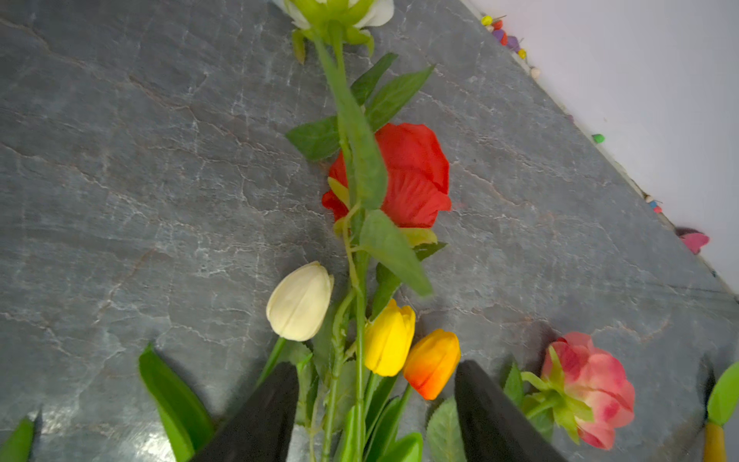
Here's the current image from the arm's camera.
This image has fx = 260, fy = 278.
- The pinkish-red bloom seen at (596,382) is not as close as the yellow tulip seen at (388,334) to which side edge of the photo, right or left?
= left
- In the camera image, the pinkish-red bloom is absent from which side of the yellow tulip seen at (388,334): left or right?
= left
- To pass between the cream tulip seen at (301,295) and the red rose seen at (417,162) without going around either, which side of the cream tulip seen at (301,295) should the fingers skim past, left or right?
= right
- To drag a selection box from the center of the red rose seen at (417,162) to the center of the orange tulip seen at (435,357) in top-origin pixel coordinates, would the y displacement be positive or negative?
= positive
- Looking through the wrist camera, on which side of the gripper would you not find the orange tulip seen at (435,357): right or left?
= left
